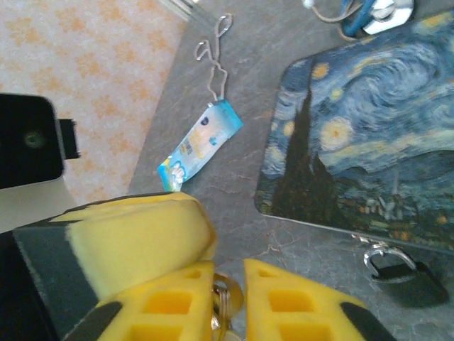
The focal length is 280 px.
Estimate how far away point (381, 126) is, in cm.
15.5
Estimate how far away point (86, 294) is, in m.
0.080
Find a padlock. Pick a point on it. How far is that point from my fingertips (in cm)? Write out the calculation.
Where the fingertips would meet: pixel (231, 272), depth ≈ 9.3 cm
Padlock: pixel (408, 282), depth ≈ 16.3 cm
Forward = object depth - fingertip depth = 16.3 - 9.3 = 7.0 cm
Right of the fingertips ≈ 10.6 cm
Down from the fingertips ≈ 3.3 cm
Straight-line distance = √(forward² + right² + down²) = √(7.0² + 10.6² + 3.3²) = 13.1 cm
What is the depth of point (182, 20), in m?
0.748
